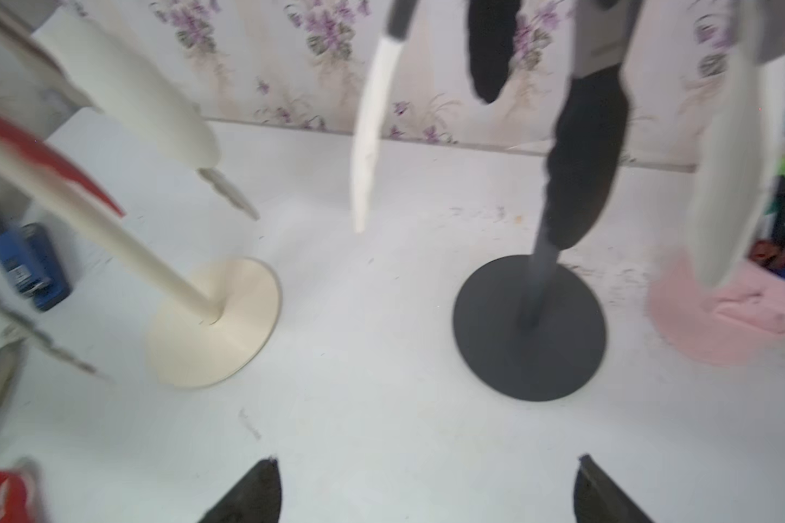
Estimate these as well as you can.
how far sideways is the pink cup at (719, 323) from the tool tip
22.1 cm right

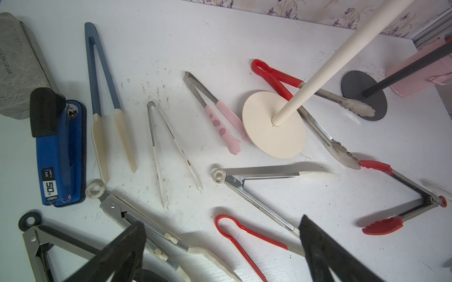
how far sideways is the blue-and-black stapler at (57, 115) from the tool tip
22.6 cm left

